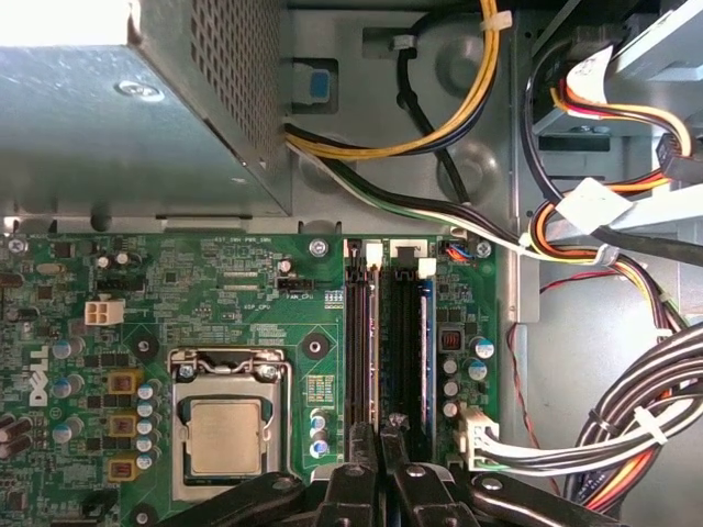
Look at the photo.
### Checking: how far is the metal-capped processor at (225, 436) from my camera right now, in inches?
It's 7.3 inches away.

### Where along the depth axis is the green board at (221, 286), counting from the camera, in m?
It's 0.192 metres away.

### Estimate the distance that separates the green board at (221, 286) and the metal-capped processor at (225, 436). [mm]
That's roughly 65 millimetres.

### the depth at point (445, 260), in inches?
Somewhere near 7.7 inches.

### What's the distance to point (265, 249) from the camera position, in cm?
19.3 centimetres or so.

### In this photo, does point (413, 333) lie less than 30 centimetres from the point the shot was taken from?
yes

